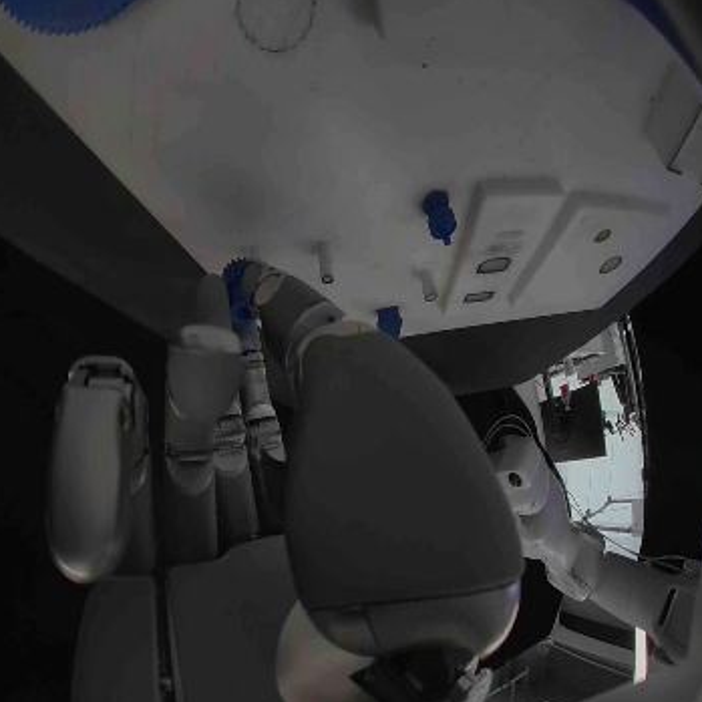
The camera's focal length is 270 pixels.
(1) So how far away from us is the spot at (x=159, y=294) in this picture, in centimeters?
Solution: 16.6 cm
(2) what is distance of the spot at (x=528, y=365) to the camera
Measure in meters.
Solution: 0.474 m
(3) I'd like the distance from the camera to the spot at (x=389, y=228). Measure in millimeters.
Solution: 150 mm
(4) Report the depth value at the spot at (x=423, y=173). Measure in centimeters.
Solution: 11.9 cm
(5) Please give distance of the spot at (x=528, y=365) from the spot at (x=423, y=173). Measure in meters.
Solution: 0.479 m
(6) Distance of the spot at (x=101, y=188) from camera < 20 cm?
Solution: Yes
